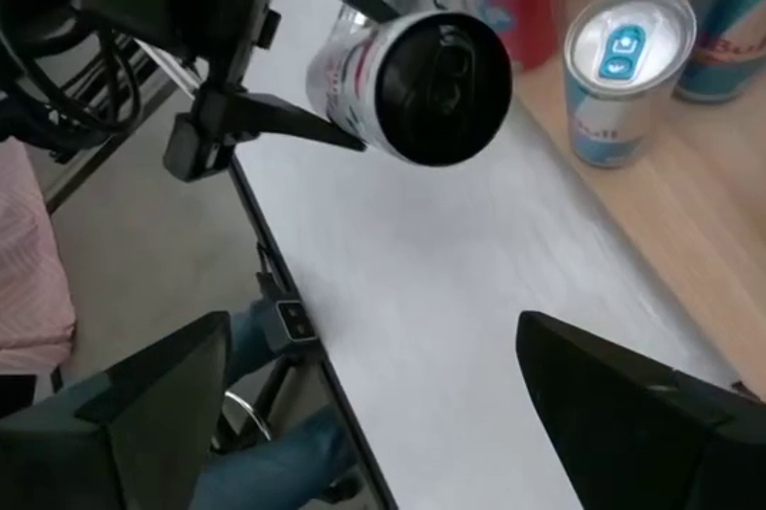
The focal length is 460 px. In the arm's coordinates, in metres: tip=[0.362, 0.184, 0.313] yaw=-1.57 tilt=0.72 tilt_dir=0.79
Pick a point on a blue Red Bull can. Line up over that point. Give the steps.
Blue Red Bull can: at (742, 23)
Going straight down, the gripper lands at: (549, 320)
Error right in the image ≈ 0.107 m
Error up in the image ≈ 0.140 m
Image right, in the arm's axes = (cos(yaw), sin(yaw)) = (cos(-1.57), sin(-1.57)) = (0.001, -1.000)
Image up, in the arm's axes = (-sin(yaw), cos(yaw)) = (1.000, 0.001)
Move = error right × image right + error up × image up = 0.107 × (0.001, -1.000) + 0.140 × (1.000, 0.001) = (0.140, -0.107) m
Goal = tip + move = (0.362, 0.184) + (0.140, -0.107) = (0.502, 0.077) m
Distance to move = √(0.140² + (-0.107)²) = 0.176 m
Lined up before the move (within 0.02 m)? 0.176 ≥ 0.02, so no
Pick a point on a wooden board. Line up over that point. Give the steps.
Wooden board: at (698, 203)
Going straight down, the gripper lands at: (549, 320)
Error right in the image ≈ 0.097 m
Error up in the image ≈ 0.076 m
Image right, in the arm's axes = (cos(yaw), sin(yaw)) = (cos(-1.57), sin(-1.57)) = (0.001, -1.000)
Image up, in the arm's axes = (-sin(yaw), cos(yaw)) = (1.000, 0.001)
Move = error right × image right + error up × image up = 0.097 × (0.001, -1.000) + 0.076 × (1.000, 0.001) = (0.076, -0.097) m
Goal = tip + move = (0.362, 0.184) + (0.076, -0.097) = (0.438, 0.087) m
Distance to move = √(0.076² + (-0.097)²) = 0.123 m
Lined up before the move (within 0.02 m)? 0.123 ≥ 0.02, so no
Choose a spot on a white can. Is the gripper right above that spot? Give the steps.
White can: at (427, 114)
Going straight down, the gripper lands at: (549, 320)
Error right in the image ≈ -0.004 m
Error up in the image ≈ 0.074 m
Image right, in the arm's axes = (cos(yaw), sin(yaw)) = (cos(-1.57), sin(-1.57)) = (0.001, -1.000)
Image up, in the arm's axes = (-sin(yaw), cos(yaw)) = (1.000, 0.001)
Move = error right × image right + error up × image up = -0.004 × (0.001, -1.000) + 0.074 × (1.000, 0.001) = (0.074, 0.004) m
Goal = tip + move = (0.362, 0.184) + (0.074, 0.004) = (0.436, 0.188) m
Distance to move = √(0.074² + 0.004²) = 0.074 m
Lined up (within 0.02 m)? 0.074 ≥ 0.02, so no
